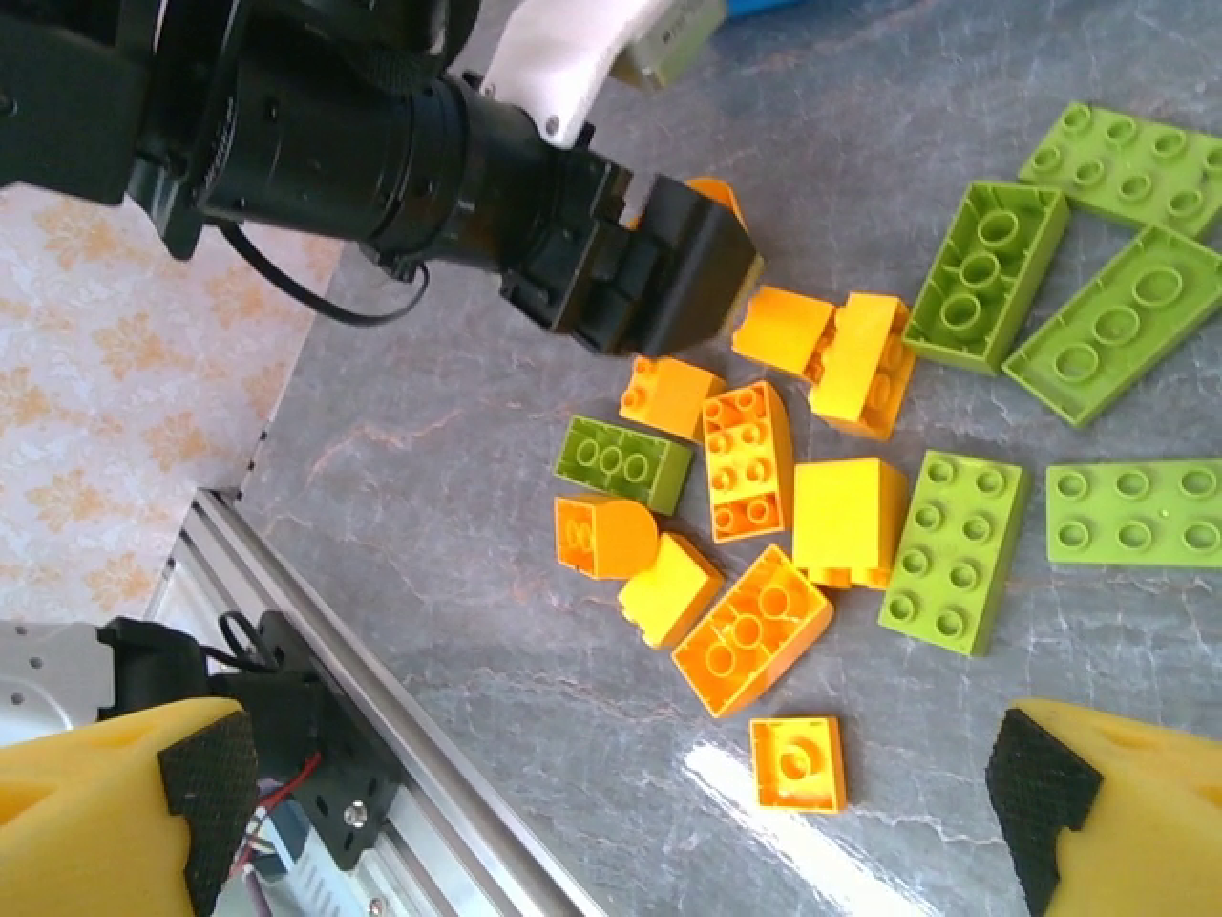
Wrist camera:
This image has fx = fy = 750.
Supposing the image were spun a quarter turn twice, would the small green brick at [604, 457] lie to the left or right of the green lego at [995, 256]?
right
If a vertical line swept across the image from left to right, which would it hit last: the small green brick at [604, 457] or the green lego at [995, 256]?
the green lego
